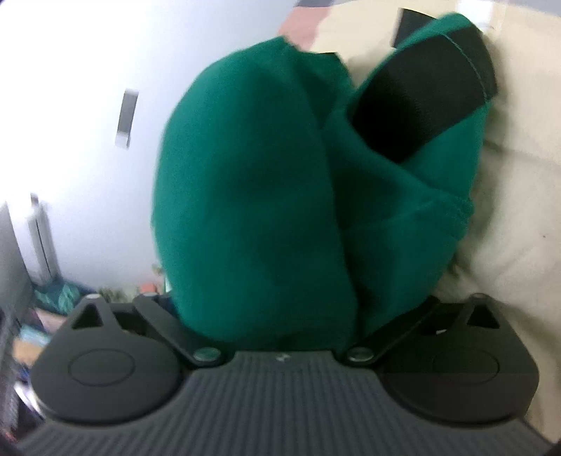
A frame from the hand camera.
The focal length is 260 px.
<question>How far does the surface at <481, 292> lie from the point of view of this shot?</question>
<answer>0.086 meters</answer>
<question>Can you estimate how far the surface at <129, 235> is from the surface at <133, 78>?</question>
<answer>1.137 meters</answer>
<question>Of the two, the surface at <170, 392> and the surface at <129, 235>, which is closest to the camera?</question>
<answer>The surface at <170, 392></answer>
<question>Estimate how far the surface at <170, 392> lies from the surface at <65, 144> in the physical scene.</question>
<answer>1.884 meters</answer>
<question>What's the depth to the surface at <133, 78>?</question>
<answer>1.127 meters</answer>
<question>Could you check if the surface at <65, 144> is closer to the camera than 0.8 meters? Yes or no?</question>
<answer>No</answer>
